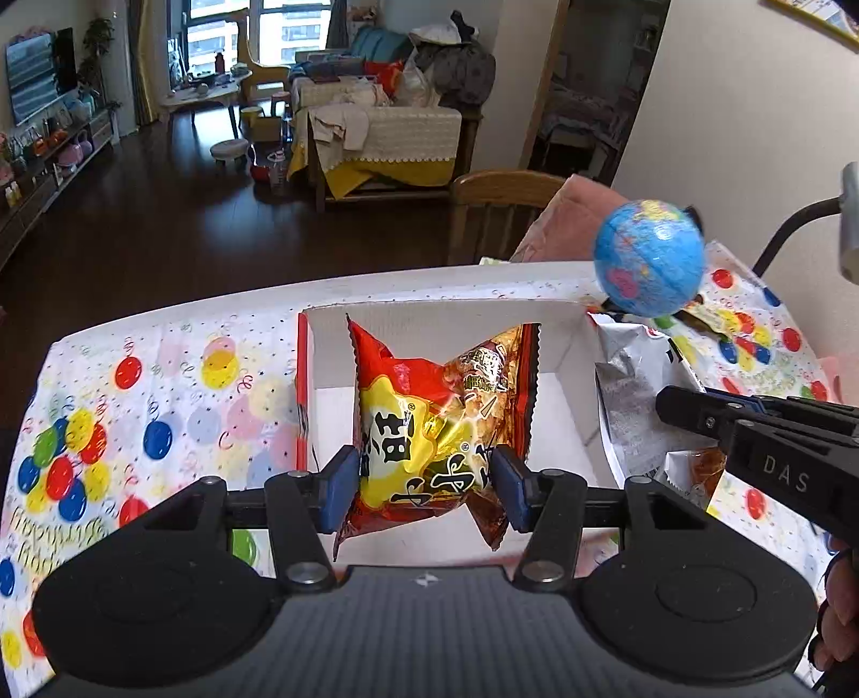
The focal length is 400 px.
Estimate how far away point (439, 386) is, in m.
0.157
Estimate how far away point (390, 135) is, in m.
1.657
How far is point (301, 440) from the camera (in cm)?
25.6
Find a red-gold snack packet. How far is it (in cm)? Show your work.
Position in the image: (430, 422)
Opposite edges: (356, 434), (528, 444)
Apparent size = sqrt((528 - 356)**2 + (444 - 434)**2) = 172 px
True size ~ 6.9 cm
Depth = focal length * true size / apparent size = 400 * 6.9 / 172 = 16.0 cm
